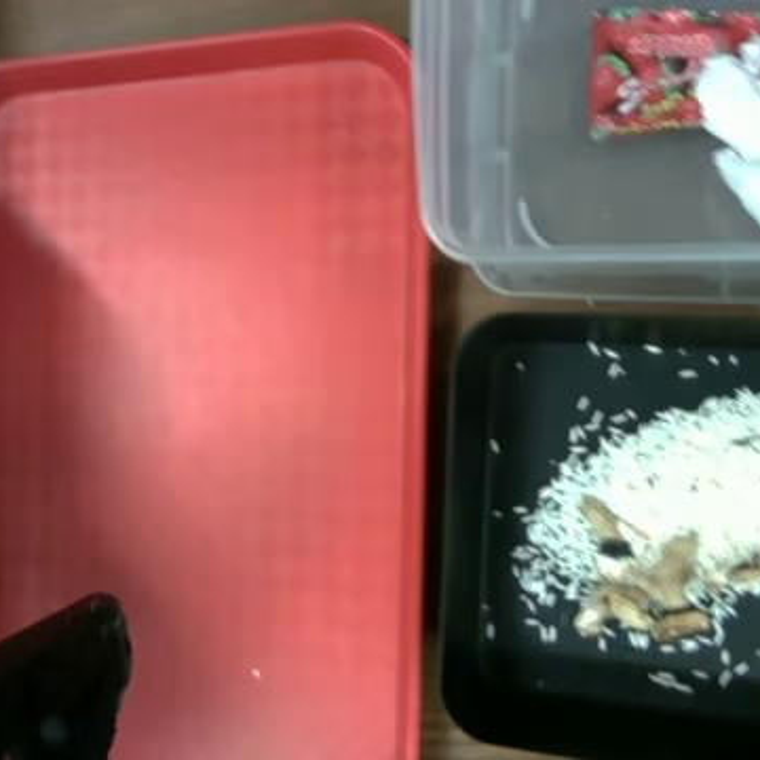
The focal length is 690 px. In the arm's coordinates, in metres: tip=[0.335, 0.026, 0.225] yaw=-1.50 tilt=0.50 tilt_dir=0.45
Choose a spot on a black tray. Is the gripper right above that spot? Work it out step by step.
Black tray: at (562, 697)
Going straight down, the gripper lands at: (554, 467)
Gap right in the picture ≈ 0.005 m
Gap up in the picture ≈ -0.109 m
Picture right, in the arm's axes = (cos(yaw), sin(yaw)) = (cos(-1.50), sin(-1.50)) = (0.071, -0.997)
Picture up, in the arm's axes = (-sin(yaw), cos(yaw)) = (0.997, 0.071)
Move = gap right · picture right + gap up · picture up = 0.005 · (0.071, -0.997) + (-0.109) · (0.997, 0.071) = (-0.108, -0.013) m
Goal = tip + move = (0.335, 0.026) + (-0.108, -0.013) = (0.227, 0.013) m
Length of the move = √((-0.108)² + (-0.013)²) = 0.109 m
Lined up (within 0.02 m)? 0.109 ≥ 0.02, so no
